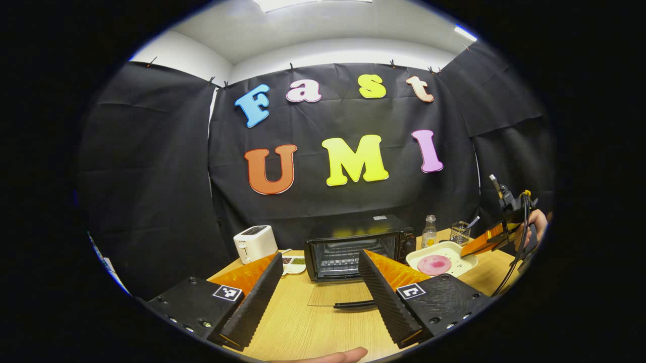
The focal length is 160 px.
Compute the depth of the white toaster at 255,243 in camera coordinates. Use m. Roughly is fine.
The distance between the lens and the white toaster at 255,243 is 0.58 metres.
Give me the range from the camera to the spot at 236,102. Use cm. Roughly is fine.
In this image, the depth of the spot at 236,102 is roughly 89 centimetres.
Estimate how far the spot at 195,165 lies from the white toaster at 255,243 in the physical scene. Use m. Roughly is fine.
Straight-line distance, the white toaster at 255,243 to the spot at 195,165: 0.62 metres.
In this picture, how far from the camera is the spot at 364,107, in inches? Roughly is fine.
The spot at 364,107 sits 35 inches from the camera.
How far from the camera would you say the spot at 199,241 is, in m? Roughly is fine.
From the viewpoint of this photo, the spot at 199,241 is 0.66 metres away.
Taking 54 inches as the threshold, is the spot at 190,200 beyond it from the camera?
no
